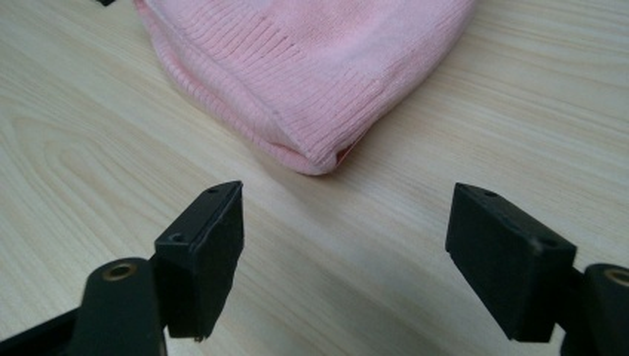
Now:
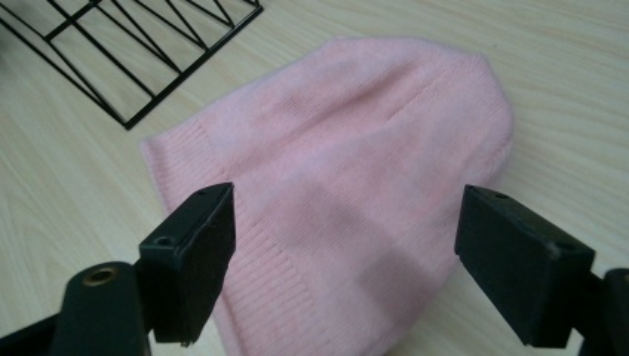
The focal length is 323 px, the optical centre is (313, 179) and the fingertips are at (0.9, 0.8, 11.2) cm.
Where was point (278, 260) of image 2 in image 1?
[289, 52]
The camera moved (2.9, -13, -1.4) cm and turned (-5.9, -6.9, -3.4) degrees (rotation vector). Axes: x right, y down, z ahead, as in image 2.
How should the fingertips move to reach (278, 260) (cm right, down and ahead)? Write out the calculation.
In image 1: (289, 52)
Lens distortion: small
Corrected for the turn = (289, 52) rotated by (5.9, 6.9, 3.4) degrees = (337, 12)
Shift in y = 12 - 260 = -248 px
Pixels from centre = 12 - 179 = -167 px
Depth = (focal length · move down - pixels from centre · move ahead) / shift = (323 · (-13) - (-167) · (-1.4)) / (-248) = (-4199 - 233.8) / (-248) = -4432.8 / (-248) = 17.9 cm
Right of the camera = (x - centre x) · depth / focal length = (278 - 313) · 17.9 / 323 = -1.9 cm
Down from the camera = (y - centre y) · depth / focal length = (260 - 179) · 17.9 / 323 = 4.5 cm
From the fingertips = (right, down, depth) - fingertips = (-1.9, 4.5, 17.9) - (0.9, 0.8, 11.2) = (-2.8, 3.7, 6.7) cm
Would closing now pinch that exact spot? no
